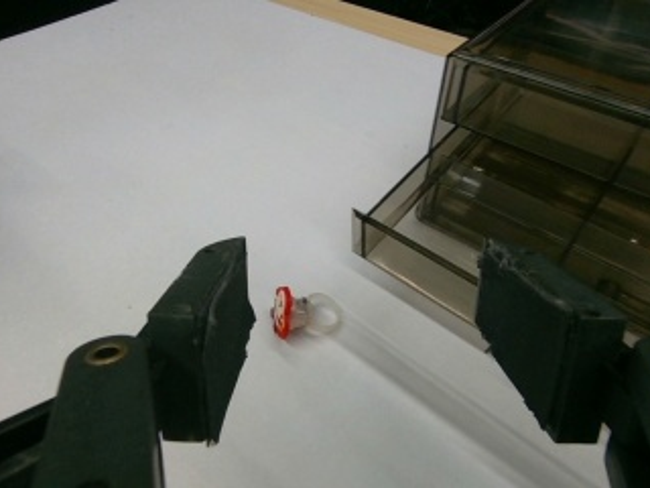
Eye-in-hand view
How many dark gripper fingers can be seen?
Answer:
Two dark gripper fingers can be seen.
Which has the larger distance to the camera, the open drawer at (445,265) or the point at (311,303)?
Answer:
The point at (311,303)
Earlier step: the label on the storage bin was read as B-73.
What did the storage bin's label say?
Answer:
B-73
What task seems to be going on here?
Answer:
The gripper seems to be about to pick up the small ring, perhaps to put it in the open drawer.
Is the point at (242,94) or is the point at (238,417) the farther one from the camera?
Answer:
The point at (242,94)
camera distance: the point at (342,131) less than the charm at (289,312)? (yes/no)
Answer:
No
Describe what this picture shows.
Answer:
A gripper with two dark fingers is over a white surface, with a small clear ring with a red-edged top between them and a smoky see-through drawer unit with its lower drawer pulled out on the right.
